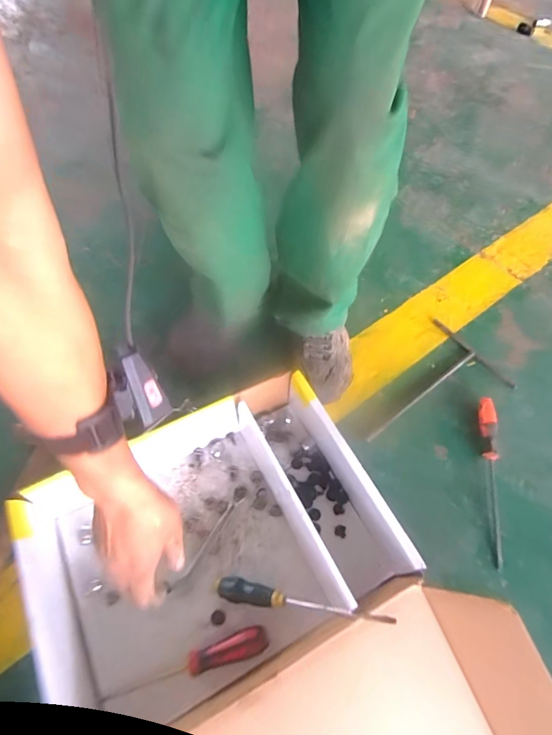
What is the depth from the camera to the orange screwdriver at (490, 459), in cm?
68.0
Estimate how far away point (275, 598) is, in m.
0.53
